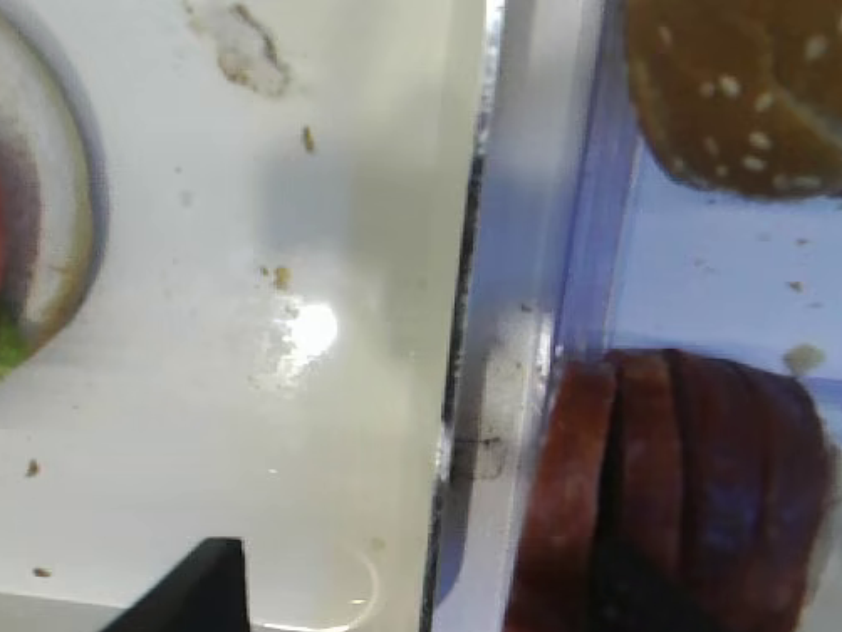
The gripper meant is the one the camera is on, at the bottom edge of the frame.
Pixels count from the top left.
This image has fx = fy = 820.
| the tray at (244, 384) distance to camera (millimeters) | 195 |
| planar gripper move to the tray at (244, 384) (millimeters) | 41 left, 1 up |
